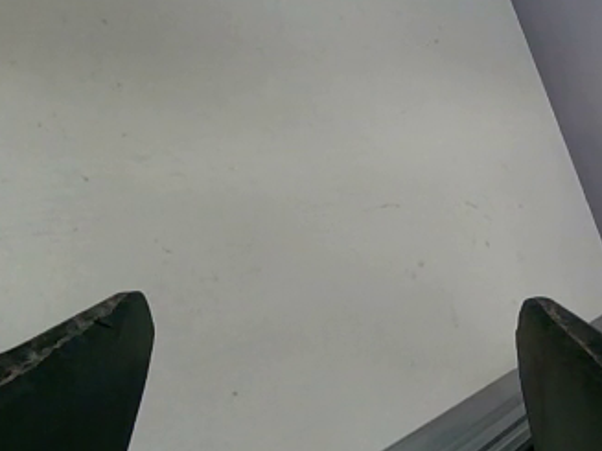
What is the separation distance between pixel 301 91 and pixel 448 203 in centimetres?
16.7

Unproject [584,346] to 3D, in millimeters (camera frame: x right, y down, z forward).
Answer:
(44, 19, 108)

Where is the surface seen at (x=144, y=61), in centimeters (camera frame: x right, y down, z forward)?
(-9.0, -9.5, 42.9)

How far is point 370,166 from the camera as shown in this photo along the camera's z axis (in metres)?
0.542

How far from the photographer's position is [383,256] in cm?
52.0

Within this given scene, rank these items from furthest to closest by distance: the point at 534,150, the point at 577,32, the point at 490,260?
the point at 577,32
the point at 534,150
the point at 490,260

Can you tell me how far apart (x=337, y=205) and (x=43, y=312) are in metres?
0.223

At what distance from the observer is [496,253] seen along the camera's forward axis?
625 mm

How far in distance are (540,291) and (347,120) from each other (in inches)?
10.26

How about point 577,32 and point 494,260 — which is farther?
point 577,32

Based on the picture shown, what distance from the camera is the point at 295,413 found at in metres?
0.423

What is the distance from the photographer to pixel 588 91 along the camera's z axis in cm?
82.5

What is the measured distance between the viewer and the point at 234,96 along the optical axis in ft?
1.542

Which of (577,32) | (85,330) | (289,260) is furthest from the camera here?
(577,32)

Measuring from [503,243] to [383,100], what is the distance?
0.173m

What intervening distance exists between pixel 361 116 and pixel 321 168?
72 mm

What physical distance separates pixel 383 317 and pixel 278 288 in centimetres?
9.3

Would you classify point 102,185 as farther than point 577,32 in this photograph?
No

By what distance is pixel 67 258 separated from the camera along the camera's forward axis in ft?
1.182

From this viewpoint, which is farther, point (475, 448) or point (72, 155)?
point (475, 448)

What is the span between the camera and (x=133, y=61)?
1.391 ft

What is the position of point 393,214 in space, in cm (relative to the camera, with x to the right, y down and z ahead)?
(7.0, -0.8, 54.4)

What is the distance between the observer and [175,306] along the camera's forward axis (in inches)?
15.44
